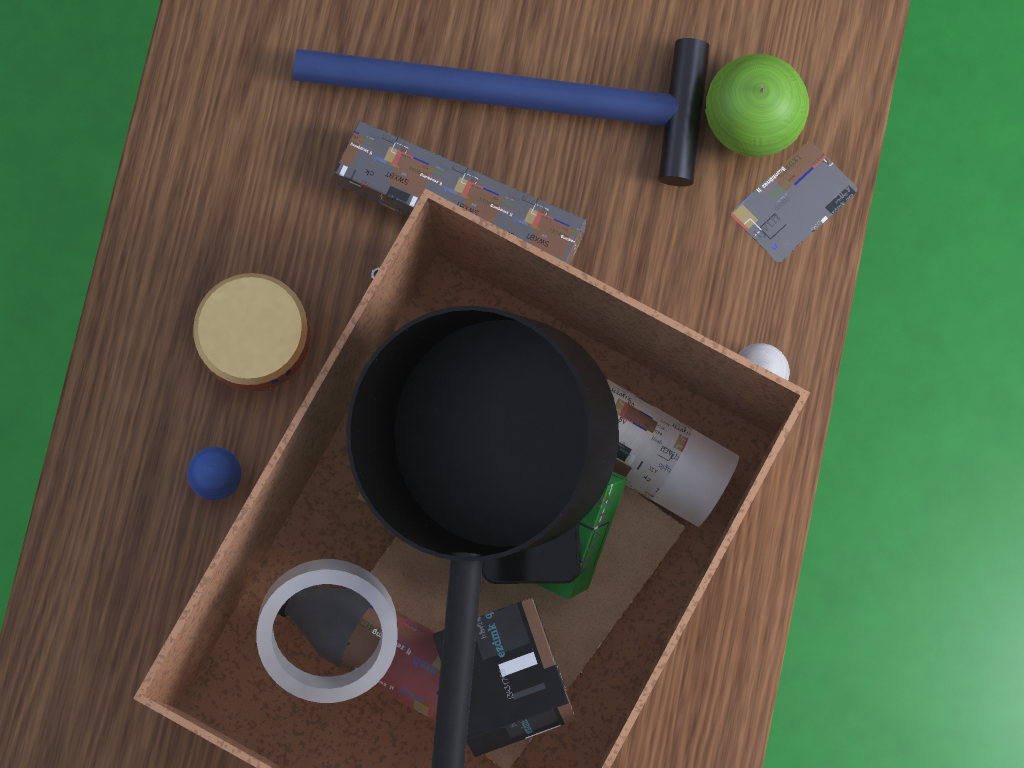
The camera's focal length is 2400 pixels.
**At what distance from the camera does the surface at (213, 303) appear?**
~1.78 metres

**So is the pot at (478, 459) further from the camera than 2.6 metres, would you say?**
no

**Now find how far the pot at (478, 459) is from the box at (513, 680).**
~0.16 metres

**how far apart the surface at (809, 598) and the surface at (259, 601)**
~1.02 metres

